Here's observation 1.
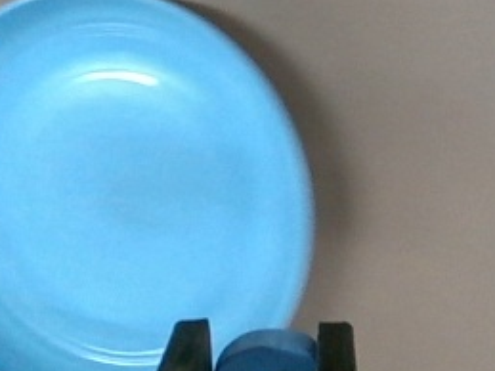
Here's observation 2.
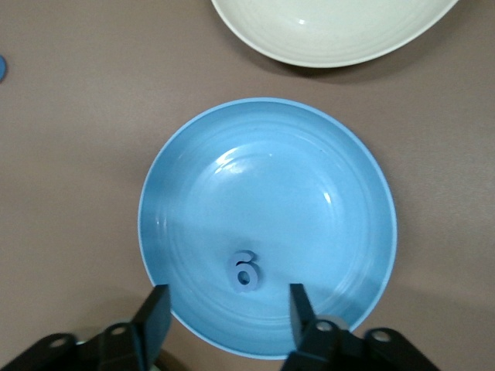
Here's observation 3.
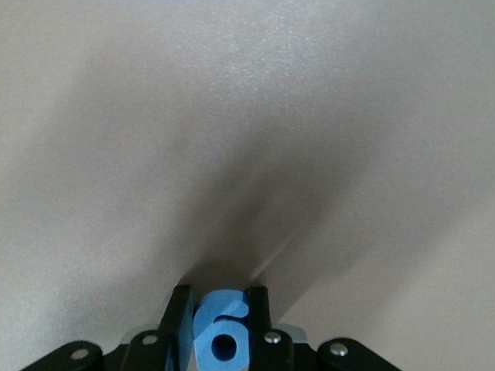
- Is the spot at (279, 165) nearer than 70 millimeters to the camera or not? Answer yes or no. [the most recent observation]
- No
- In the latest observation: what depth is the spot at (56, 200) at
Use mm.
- 144 millimeters
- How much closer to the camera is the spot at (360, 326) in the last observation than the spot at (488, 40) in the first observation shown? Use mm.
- 139 millimeters
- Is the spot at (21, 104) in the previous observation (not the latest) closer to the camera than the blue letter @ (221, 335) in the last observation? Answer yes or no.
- No
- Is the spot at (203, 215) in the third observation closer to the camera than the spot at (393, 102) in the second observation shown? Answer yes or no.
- Yes
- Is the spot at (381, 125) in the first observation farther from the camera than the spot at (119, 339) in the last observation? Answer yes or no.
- Yes
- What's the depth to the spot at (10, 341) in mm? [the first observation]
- 387 millimeters
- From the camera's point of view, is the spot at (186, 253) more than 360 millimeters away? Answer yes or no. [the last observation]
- No
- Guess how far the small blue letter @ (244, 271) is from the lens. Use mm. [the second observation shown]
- 261 millimeters
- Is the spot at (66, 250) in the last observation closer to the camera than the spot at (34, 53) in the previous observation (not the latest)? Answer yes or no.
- Yes
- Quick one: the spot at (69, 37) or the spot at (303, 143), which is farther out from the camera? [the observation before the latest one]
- The spot at (69, 37)
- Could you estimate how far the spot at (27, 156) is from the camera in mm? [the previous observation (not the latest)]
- 316 millimeters
